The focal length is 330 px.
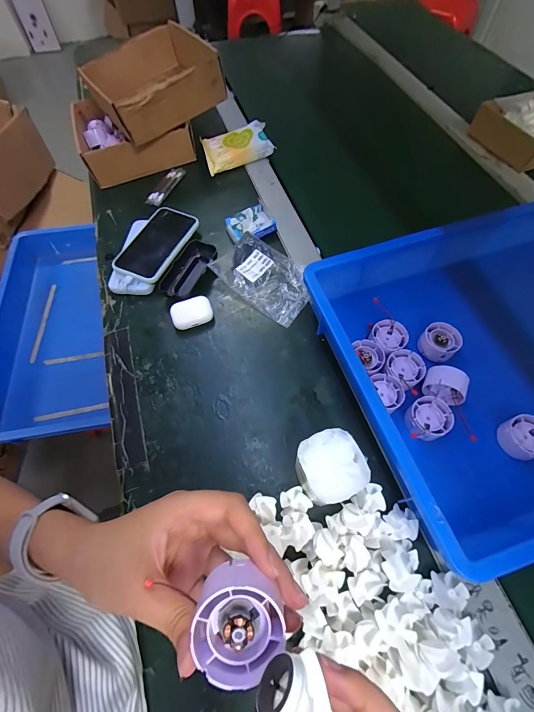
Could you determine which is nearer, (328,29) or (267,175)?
(267,175)

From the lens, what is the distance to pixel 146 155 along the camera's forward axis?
24.35 inches

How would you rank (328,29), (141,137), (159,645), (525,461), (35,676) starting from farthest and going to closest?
1. (328,29)
2. (141,137)
3. (525,461)
4. (159,645)
5. (35,676)

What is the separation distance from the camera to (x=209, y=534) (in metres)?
0.217

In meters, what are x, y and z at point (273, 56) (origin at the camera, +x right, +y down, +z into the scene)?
(0.019, -0.921, 1.000)

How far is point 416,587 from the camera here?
1.006 ft

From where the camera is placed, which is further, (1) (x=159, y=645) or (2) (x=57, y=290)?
(2) (x=57, y=290)

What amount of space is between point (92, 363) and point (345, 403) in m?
0.621

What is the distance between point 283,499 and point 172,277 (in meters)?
0.362

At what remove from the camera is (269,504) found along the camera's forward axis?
34.9cm

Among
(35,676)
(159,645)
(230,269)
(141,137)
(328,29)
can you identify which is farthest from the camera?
(328,29)

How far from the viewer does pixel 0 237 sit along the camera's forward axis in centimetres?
101.6

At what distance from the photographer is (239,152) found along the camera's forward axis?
63.6cm

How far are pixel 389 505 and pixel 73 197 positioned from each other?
5.142 feet

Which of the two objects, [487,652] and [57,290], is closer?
[487,652]

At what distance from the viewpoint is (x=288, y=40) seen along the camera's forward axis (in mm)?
1037

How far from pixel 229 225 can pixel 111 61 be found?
1.397 ft

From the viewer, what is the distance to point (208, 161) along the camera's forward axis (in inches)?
24.96

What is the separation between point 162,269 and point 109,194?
278 mm

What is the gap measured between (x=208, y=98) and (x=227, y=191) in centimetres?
16.3

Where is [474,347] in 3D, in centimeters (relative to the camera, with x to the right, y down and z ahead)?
(29.9, -1.3, 46.8)

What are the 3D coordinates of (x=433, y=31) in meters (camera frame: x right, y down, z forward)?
(0.726, -1.416, 1.423)

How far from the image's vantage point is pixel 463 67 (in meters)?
1.531
